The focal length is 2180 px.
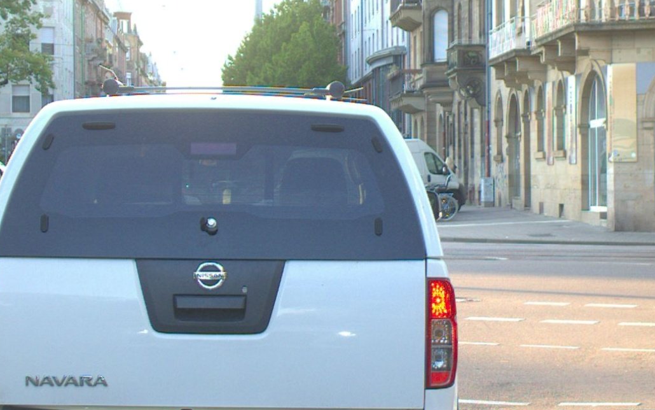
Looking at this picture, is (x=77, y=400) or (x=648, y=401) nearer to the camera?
(x=77, y=400)

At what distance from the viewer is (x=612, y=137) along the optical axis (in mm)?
54163

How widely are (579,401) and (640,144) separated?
119ft

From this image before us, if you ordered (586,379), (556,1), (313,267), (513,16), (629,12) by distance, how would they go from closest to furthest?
(313,267) < (586,379) < (629,12) < (556,1) < (513,16)

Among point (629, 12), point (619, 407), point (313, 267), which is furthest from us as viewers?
point (629, 12)

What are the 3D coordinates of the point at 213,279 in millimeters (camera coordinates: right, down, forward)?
(-374, 241, 7149)

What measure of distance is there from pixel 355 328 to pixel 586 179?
49586mm

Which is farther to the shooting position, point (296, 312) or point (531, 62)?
point (531, 62)

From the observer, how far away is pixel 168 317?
289 inches

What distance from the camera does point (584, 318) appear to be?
20323 mm

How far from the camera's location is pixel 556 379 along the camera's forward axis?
14981 mm

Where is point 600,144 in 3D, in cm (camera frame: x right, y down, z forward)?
(679, -148, 5428)

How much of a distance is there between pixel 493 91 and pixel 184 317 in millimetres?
68699

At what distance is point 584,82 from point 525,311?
36.3m

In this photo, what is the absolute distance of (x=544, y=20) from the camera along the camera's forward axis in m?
59.3

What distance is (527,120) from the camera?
68008 millimetres

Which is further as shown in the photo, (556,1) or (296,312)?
(556,1)

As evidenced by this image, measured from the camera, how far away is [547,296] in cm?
2292

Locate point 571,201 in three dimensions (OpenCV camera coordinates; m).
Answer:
(6.61, -0.10, 59.27)

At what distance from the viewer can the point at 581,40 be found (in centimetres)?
5213

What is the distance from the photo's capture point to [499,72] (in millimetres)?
73326

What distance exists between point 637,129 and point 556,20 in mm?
6392

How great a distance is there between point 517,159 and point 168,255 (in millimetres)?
63166
